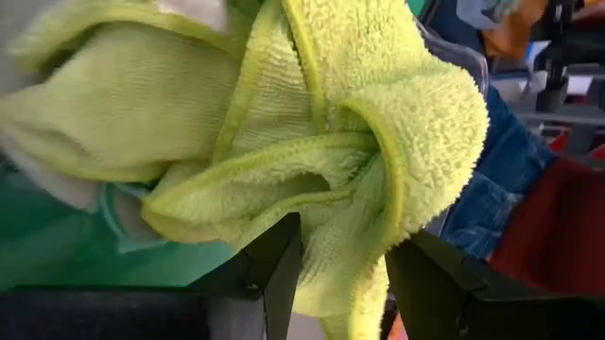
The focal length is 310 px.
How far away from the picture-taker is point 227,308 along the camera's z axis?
0.135ft

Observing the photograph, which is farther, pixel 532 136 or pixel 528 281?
pixel 532 136

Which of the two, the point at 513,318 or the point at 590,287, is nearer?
the point at 513,318

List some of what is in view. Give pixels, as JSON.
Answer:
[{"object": "olive-green towel", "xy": [364, 235]}]

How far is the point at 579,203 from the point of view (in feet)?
1.638

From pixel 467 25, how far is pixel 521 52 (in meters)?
0.196

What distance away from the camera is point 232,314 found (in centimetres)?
4.3

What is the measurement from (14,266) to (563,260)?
2.150 feet

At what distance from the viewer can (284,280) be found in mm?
75

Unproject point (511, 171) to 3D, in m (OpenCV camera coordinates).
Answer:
(0.396, -0.004, 0.581)

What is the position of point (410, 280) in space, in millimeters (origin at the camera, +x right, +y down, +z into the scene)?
(27, 28, 79)

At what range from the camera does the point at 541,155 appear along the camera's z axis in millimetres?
586

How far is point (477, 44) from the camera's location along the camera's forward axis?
990 mm

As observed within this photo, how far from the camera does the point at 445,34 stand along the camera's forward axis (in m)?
0.904

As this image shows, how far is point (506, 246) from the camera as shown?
572 millimetres

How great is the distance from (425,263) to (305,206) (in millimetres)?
41

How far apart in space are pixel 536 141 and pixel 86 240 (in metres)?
0.737

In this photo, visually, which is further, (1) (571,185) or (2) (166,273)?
(1) (571,185)
